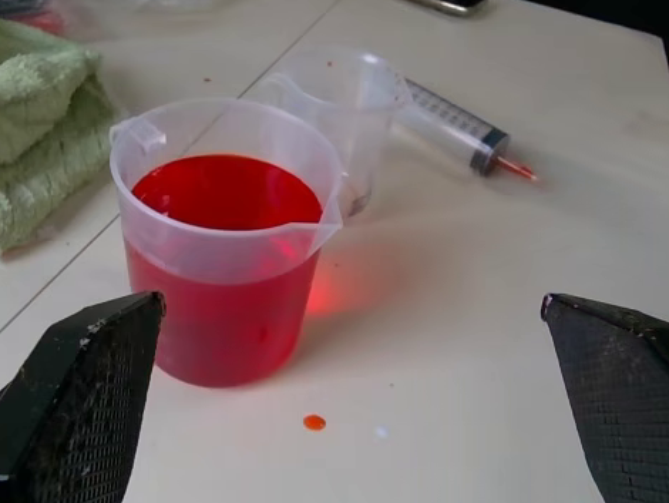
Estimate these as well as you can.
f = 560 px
depth from camera for the surface at (352, 483)
Give it in cm. No need to be exact. -> 25
Could you estimate how far the red liquid at (225, 193) is from the camera, in cm? No need to be exact. If something is missing from the image, reply NOT_FOUND. -> 28
If I'm looking through this camera, how far away is the surface at (601, 441), in cm? No need to be exact. -> 9
